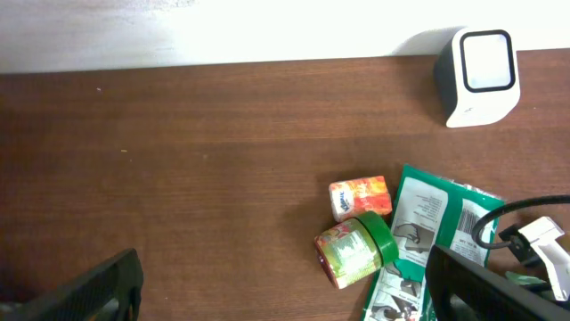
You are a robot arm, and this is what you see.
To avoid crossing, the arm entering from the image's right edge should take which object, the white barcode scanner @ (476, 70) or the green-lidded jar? the white barcode scanner
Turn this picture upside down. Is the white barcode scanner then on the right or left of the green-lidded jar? left
